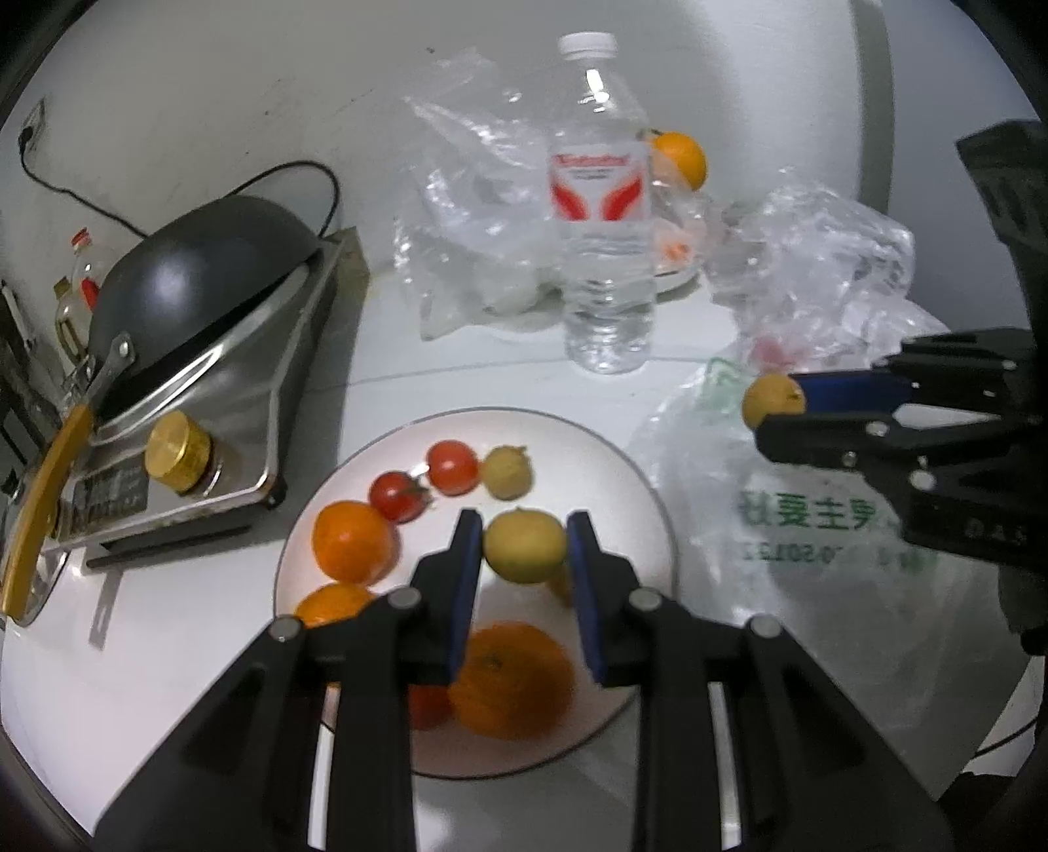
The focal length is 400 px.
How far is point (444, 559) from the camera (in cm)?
9.5
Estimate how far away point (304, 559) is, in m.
0.164
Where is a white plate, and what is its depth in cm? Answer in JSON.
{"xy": [580, 471], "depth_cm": 19.0}
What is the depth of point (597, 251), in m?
0.214
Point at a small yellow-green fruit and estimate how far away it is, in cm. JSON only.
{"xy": [773, 394], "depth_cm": 12.5}
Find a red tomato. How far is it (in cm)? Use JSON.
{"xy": [452, 463], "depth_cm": 19.6}
